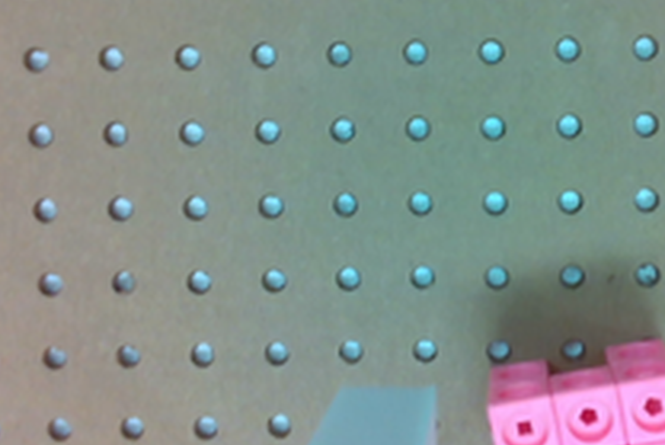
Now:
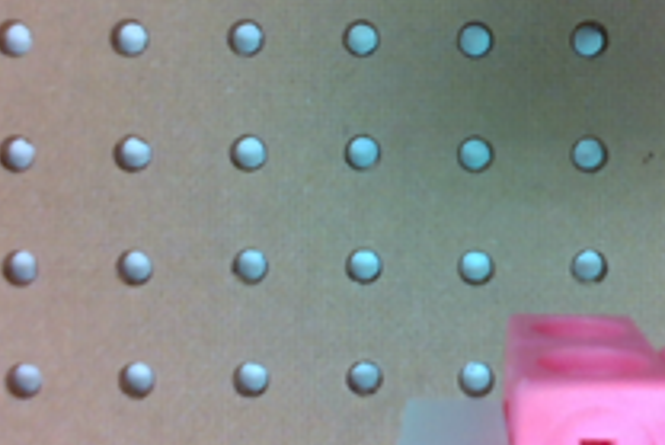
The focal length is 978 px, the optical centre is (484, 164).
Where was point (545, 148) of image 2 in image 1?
[542, 273]
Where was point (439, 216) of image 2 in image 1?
[474, 318]
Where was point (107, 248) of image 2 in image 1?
[258, 341]
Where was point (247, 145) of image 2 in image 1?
[347, 273]
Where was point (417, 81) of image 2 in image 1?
[457, 231]
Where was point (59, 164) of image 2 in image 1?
[226, 288]
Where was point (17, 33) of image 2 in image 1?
[197, 204]
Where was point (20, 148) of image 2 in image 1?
[200, 278]
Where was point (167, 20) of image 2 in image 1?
[295, 195]
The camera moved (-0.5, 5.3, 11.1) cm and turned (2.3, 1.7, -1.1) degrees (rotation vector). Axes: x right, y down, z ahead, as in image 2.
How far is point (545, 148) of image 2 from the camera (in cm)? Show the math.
Same point in image 1: (542, 273)
Lens distortion: small
Corrected for the turn = (542, 273) rotated by (-2.3, -1.7, 1.1) degrees = (511, 314)
Shift in y = 314 − 148 = 166 px
Pixels from centre = 314 − 164 = 150 px
Depth = (focal length × move down − pixels from centre × move ahead) ÷ shift = (978 × 5.3 − 150 × 11.1) ÷ 166 = (5183.4 − 1665) ÷ 166 = 3518.4 ÷ 166 = 21.2 cm
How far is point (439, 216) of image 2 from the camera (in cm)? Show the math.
Same point in image 1: (474, 318)
Lens distortion: small
Corrected for the turn = (474, 318) rotated by (-2.3, -1.7, 1.1) degrees = (441, 358)
Shift in y = 358 − 216 = 142 px
Pixels from centre = 358 − 164 = 194 px
Depth = (focal length × move down − pixels from centre × move ahead) ÷ shift = (978 × 5.3 − 194 × 11.1) ÷ 142 = (5183.4 − 2153.4) ÷ 142 = 3030 ÷ 142 = 21.3 cm
